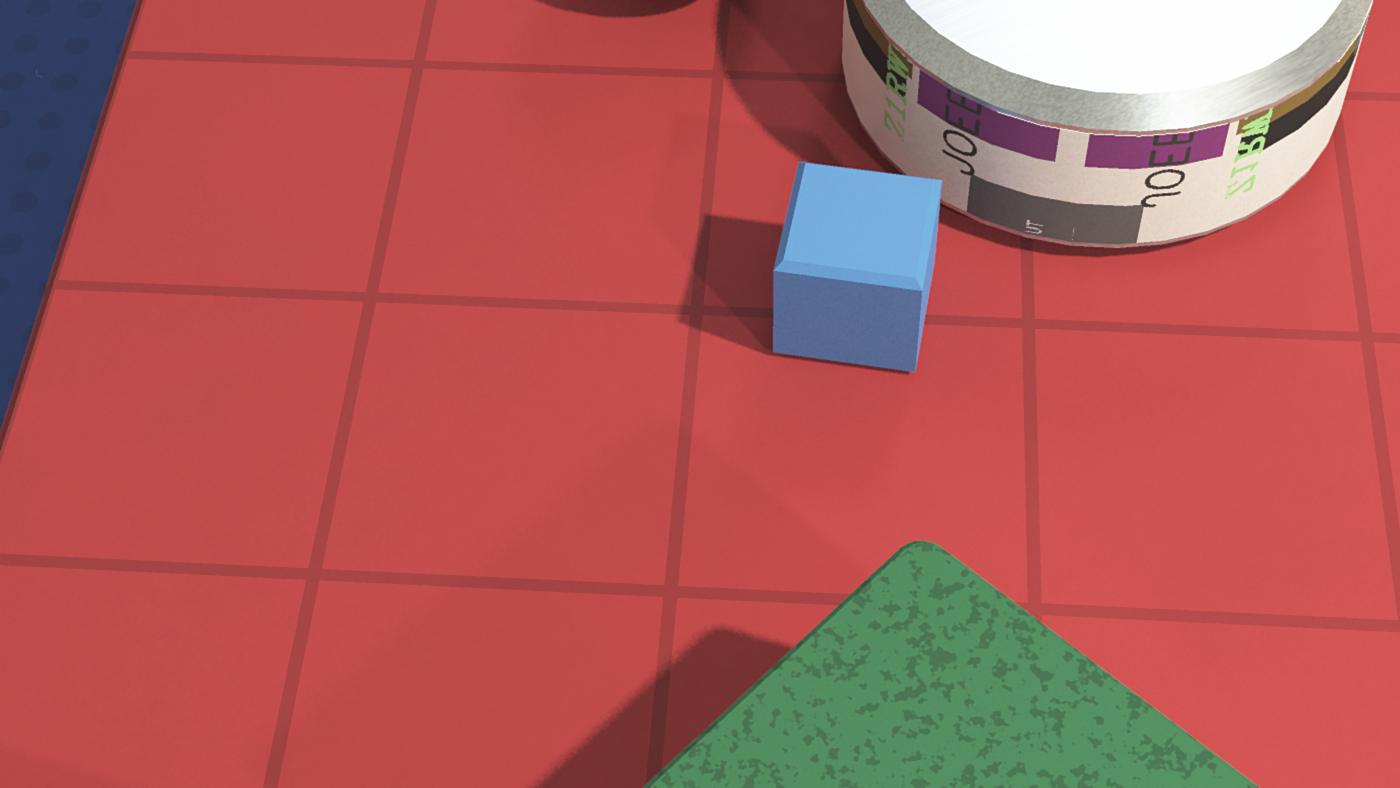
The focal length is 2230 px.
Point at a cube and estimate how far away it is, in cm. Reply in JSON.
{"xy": [855, 266], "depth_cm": 33.3}
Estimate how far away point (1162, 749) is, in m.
0.267
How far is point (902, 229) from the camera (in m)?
0.337
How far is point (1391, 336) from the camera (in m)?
0.351
